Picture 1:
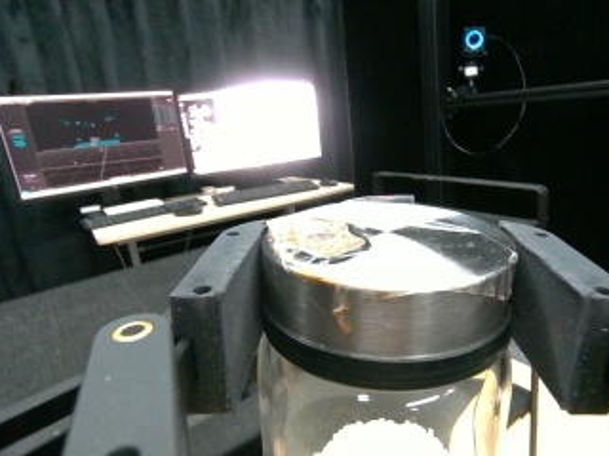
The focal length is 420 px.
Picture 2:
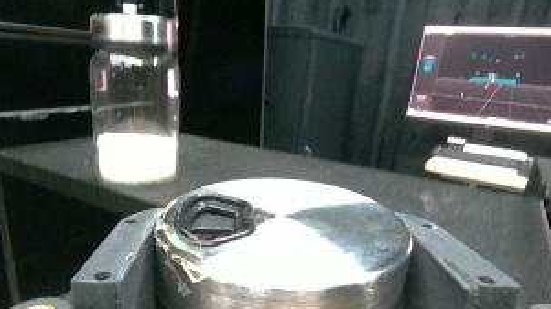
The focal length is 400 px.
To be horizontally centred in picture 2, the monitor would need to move left.
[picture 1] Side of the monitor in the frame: left.
